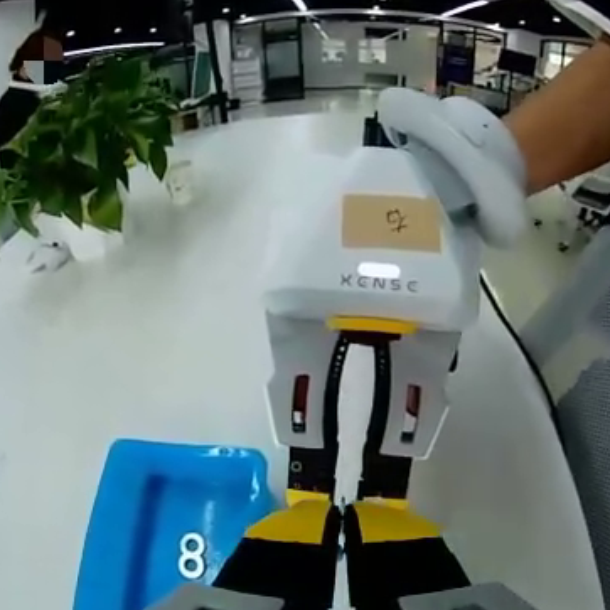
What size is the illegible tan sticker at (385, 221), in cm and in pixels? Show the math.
Physical size ≈ 2.5 cm
Edge pixels: (343, 219), (441, 225)
Apparent size = √((441 - 343)² + (225 - 219)²) = 98 px
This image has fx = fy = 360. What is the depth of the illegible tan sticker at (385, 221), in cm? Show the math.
Depth = focal length · physical size / apparent size = 360 · 2.5 / 98 = 9.2 cm
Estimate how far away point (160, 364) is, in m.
0.34
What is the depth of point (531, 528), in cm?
21.5
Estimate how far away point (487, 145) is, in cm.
8.4
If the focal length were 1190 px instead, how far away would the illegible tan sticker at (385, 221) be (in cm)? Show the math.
Depth = focal length · physical size / apparent size = 1190 · 2.5 / 98 = 30.4 cm
